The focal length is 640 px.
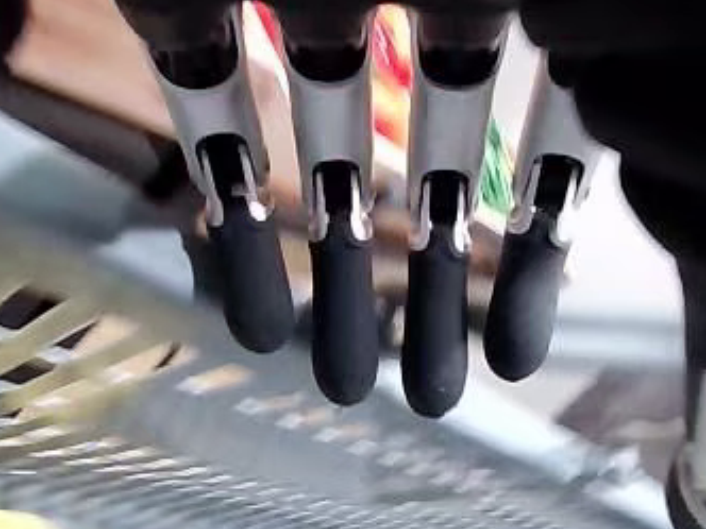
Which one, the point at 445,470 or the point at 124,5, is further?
the point at 445,470

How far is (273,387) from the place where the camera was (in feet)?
0.571

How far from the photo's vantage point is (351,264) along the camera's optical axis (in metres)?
0.133

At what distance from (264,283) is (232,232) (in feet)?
0.038

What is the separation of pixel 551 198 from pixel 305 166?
0.162ft

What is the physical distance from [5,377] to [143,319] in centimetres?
6.2

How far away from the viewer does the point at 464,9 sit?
0.306 feet

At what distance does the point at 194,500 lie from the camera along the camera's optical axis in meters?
0.286

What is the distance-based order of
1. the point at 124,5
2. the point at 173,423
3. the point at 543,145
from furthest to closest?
the point at 173,423, the point at 543,145, the point at 124,5

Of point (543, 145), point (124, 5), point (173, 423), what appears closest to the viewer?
point (124, 5)

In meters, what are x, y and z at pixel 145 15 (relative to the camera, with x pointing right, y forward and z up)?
(-0.026, 0.092, 0.032)

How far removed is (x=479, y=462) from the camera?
8.04 inches

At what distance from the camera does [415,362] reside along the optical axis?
0.137 m

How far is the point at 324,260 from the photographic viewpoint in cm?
13.3

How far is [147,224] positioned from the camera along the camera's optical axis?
12.8cm

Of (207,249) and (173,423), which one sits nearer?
(207,249)

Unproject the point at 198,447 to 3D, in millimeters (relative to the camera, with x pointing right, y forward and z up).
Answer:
(-54, 226, -65)

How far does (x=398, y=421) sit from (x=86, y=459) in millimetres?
133

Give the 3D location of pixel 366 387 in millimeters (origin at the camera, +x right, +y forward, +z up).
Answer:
(3, 138, -27)

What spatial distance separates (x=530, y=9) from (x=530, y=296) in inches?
2.56

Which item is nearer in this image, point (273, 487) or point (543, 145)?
point (543, 145)

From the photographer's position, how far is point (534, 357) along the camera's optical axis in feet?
0.423

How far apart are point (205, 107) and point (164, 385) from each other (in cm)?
8.7
